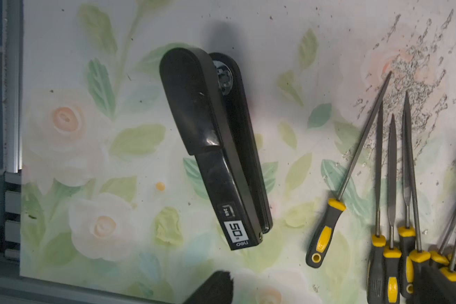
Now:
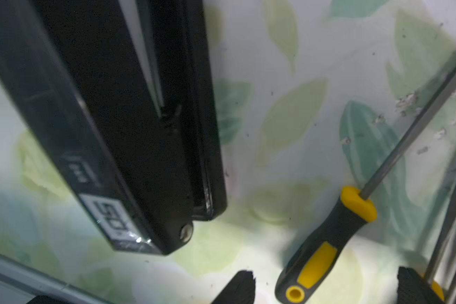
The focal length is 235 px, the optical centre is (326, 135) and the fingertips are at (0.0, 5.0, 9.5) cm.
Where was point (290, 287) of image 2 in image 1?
[313, 254]
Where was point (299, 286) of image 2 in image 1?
[317, 252]
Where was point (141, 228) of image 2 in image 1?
[248, 233]
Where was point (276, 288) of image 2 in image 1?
[306, 258]
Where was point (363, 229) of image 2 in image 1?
[341, 215]
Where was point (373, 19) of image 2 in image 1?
[325, 126]
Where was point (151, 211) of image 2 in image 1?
[251, 224]
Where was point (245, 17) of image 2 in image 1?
[272, 135]
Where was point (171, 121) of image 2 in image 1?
[249, 185]
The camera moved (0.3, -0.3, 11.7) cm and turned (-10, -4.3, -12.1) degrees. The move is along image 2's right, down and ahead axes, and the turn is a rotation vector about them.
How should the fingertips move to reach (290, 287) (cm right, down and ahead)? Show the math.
In image 1: (313, 254)
Lens distortion: small
Corrected for the turn = (313, 254) rotated by (10, 4.3, 12.1) degrees = (312, 203)
Parallax in y = 203 - 287 = -84 px
Pixels from centre = 203 - 135 = 68 px
Depth = (focal length * move down - pixels from centre * move ahead) / parallax = (235 * (-0.3) - 68 * 11.7) / (-84) = (-70.5 - 795.6) / (-84) = -866.1 / (-84) = 10.3 cm
Right of the camera ~ -1.6 cm
Down from the camera ~ 6.2 cm
Offset = (right, down, depth) - fingertips = (-1.6, 6.2, 10.3) - (0.0, 5.0, 9.5) = (-1.6, 1.2, 0.8) cm
Is that point where the fingertips would close? maybe
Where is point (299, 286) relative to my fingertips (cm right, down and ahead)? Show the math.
In image 1: (317, 252)
Lens distortion: small
Corrected for the turn = (317, 252) rotated by (10, 4.3, 12.1) degrees = (316, 202)
Parallax in y = 202 - 286 = -84 px
Pixels from centre = 202 - 135 = 67 px
Depth = (focal length * move down - pixels from centre * move ahead) / parallax = (235 * (-0.3) - 67 * 11.7) / (-84) = (-70.5 - 783.9) / (-84) = -854.4 / (-84) = 10.2 cm
Right of the camera ~ -1.2 cm
Down from the camera ~ 6.1 cm
Offset = (right, down, depth) - fingertips = (-1.2, 6.1, 10.2) - (0.0, 5.0, 9.5) = (-1.2, 1.1, 0.7) cm
Is that point where the fingertips would close? maybe
